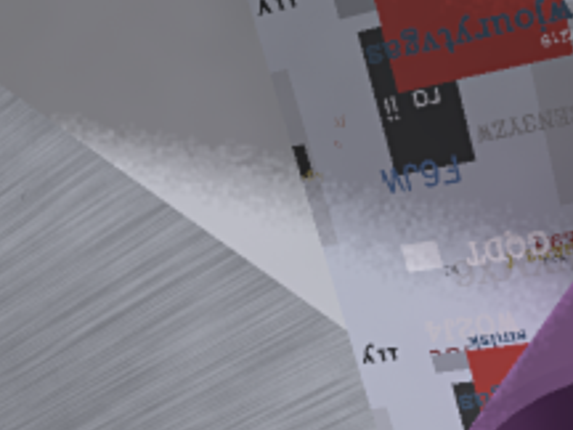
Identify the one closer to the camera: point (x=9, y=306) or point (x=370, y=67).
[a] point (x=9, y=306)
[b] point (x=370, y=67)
[b]
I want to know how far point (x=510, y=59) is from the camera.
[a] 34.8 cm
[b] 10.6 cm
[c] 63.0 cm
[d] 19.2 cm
[d]
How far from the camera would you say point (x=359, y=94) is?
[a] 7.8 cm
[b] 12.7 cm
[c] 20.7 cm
[c]
